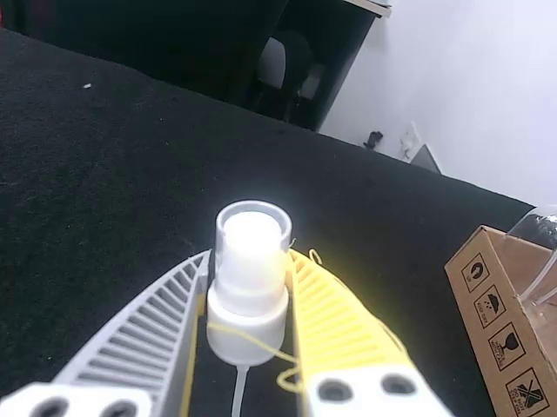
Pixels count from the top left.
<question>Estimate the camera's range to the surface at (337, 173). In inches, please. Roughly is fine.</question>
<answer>That's 15 inches.</answer>
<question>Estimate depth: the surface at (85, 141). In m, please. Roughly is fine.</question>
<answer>Looks like 0.31 meters.</answer>
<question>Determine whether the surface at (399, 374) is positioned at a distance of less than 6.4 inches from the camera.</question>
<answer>Yep.</answer>
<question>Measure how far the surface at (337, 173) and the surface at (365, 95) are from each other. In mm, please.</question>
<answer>About 1310 millimeters, straight-line.</answer>
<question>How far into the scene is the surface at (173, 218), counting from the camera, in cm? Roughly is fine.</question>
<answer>Looks like 28 centimeters.</answer>
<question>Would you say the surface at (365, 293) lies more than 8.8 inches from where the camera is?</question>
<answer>Yep.</answer>
